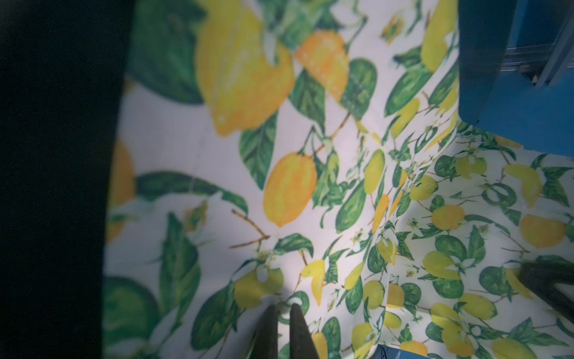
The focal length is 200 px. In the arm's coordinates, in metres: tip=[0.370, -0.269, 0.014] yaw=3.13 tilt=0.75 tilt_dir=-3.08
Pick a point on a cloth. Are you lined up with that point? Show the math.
Cloth: pixel (310, 186)
Spot straight below the gripper: (282, 305)
Offset right in the image ≈ 0.014 m
Offset up in the image ≈ 0.052 m
Image right, in the arm's axes = (cos(yaw), sin(yaw)) = (cos(3.13), sin(3.13)) = (-1.000, 0.012)
Image up, in the arm's axes = (-sin(yaw), cos(yaw)) = (-0.012, -1.000)
Move = offset right × image right + offset up × image up = 0.014 × (-1.000, 0.012) + 0.052 × (-0.012, -1.000) = (-0.015, -0.052) m
Goal = tip + move = (0.370, -0.269) + (-0.015, -0.052) = (0.355, -0.321) m
Length of the move = √((-0.015)² + (-0.052)²) = 0.054 m
Lined up (within 0.02 m)? 0.054 ≥ 0.02, so no
